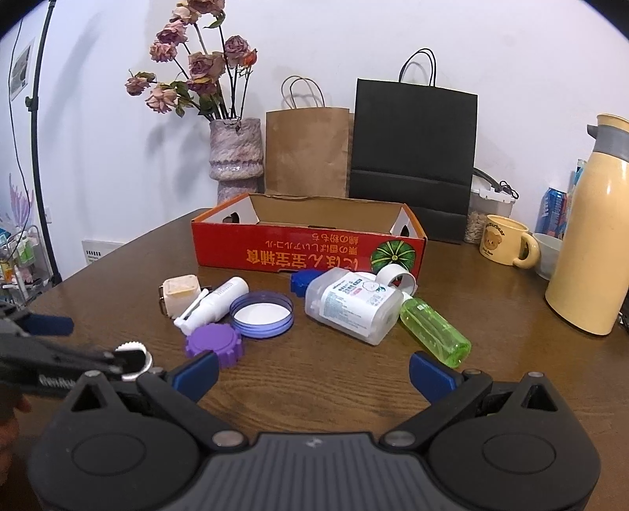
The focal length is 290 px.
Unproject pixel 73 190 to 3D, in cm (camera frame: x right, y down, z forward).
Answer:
(-109.4, -42.4, 93.2)

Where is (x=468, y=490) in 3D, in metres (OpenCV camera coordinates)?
(0.027, 0.037, 0.037)

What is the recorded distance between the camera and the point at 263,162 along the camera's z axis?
68.2 cm

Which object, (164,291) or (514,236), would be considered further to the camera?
(514,236)

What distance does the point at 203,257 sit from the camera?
16.71 inches

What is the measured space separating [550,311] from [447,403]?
424 millimetres

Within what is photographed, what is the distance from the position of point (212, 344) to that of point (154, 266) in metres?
0.265

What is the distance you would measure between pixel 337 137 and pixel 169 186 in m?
0.565

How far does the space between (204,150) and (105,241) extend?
652 millimetres

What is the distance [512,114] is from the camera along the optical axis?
505 millimetres

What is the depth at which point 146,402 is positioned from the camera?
0.072 metres

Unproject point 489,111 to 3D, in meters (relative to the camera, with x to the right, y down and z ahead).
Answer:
(0.422, -0.419, 0.523)

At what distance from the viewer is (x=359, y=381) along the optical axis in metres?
0.237

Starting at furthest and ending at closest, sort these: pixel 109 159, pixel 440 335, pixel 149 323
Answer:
1. pixel 109 159
2. pixel 149 323
3. pixel 440 335

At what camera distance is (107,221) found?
956 millimetres

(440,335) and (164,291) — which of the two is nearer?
(440,335)

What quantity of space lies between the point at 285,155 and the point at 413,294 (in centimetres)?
47.7

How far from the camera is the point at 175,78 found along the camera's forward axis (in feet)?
2.130

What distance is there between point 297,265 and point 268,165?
394 mm

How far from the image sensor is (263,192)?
2.452ft

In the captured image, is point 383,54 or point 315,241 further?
point 383,54

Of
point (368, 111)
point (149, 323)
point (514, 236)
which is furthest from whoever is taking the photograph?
point (368, 111)

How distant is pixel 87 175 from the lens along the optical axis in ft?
2.883
